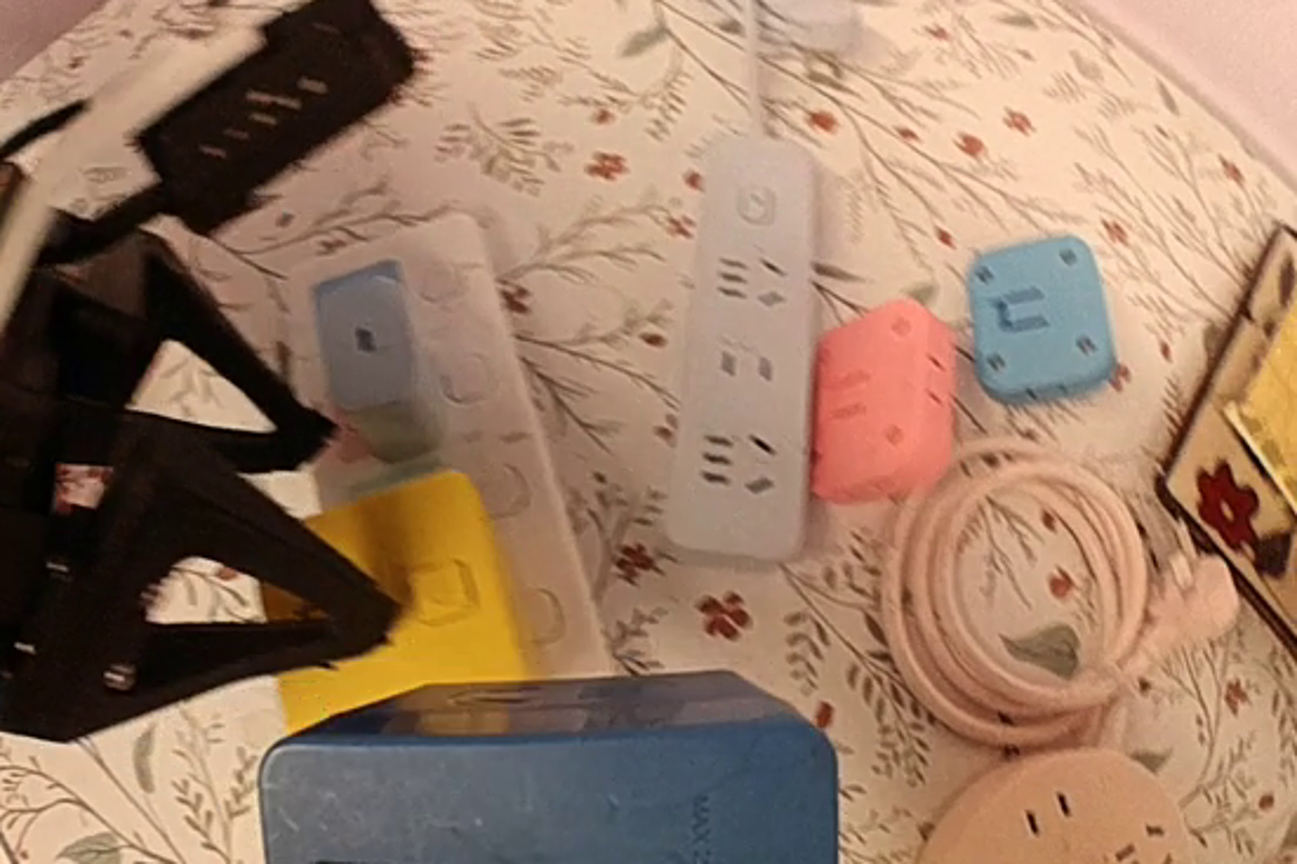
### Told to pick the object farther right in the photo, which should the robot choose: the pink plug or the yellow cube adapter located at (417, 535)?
the pink plug

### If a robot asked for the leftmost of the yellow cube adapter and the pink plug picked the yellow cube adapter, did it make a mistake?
no

